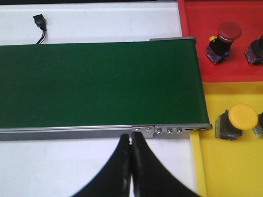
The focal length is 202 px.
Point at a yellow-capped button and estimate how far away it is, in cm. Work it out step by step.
Pixel: (238, 120)
Edge pixels: (228, 116), (257, 116)
Size in pixels = 257 − 228 = 29 px
True size ≈ 3.8 cm
Depth = focal length × true size ÷ size in pixels = 202 × 3.8 ÷ 29 = 26.5 cm
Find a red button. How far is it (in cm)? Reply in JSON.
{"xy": [224, 39], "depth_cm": 34.4}
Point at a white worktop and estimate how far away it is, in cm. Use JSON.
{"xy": [49, 168], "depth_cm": 33.2}
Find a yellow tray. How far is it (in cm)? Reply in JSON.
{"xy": [230, 164], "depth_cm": 32.2}
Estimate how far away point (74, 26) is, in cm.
46.2
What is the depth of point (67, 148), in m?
0.34
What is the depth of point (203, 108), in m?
0.30
